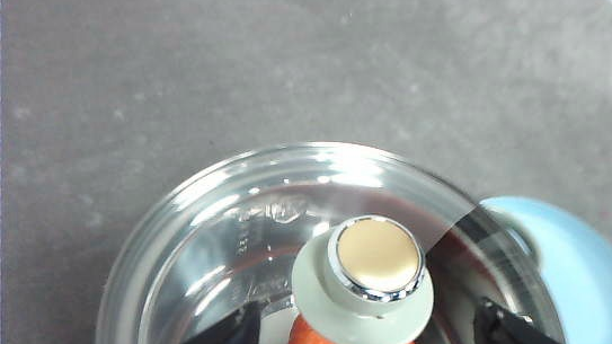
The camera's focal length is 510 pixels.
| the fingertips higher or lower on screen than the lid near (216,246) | lower |
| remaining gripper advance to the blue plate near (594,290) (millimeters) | 322 |
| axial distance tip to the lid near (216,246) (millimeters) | 169 |
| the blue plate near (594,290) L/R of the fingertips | right |
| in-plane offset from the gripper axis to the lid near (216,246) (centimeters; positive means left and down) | (+9, +6) |
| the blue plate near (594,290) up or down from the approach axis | down |
